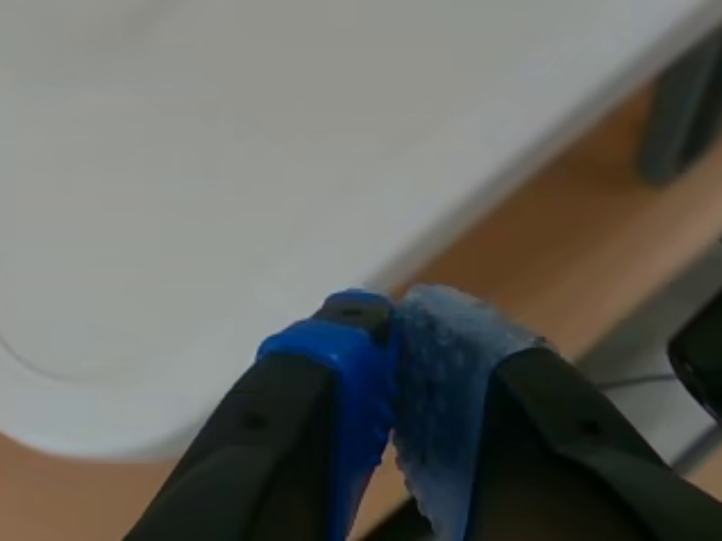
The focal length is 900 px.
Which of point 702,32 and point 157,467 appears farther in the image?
point 157,467

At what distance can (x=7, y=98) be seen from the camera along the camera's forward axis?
0.285 metres

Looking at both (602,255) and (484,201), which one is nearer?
(484,201)

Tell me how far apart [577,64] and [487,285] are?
22.4 cm

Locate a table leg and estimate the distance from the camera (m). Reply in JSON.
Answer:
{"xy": [702, 92], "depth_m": 0.367}

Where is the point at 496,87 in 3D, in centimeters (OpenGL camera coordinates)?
(3.8, 5.1, -25.5)

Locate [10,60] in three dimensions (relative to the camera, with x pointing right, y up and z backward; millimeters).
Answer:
(-115, 69, -289)

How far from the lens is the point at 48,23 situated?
0.948 ft

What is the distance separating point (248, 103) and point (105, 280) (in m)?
0.068

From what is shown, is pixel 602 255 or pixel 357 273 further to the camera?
pixel 602 255

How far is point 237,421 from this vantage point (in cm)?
9.5

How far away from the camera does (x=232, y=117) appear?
0.268 m

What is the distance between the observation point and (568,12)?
0.839ft

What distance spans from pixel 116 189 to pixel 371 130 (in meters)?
0.079

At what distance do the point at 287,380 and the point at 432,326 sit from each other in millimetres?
26

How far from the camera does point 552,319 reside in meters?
0.457

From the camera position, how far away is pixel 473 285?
18.42 inches

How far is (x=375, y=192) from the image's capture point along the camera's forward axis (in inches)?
10.03
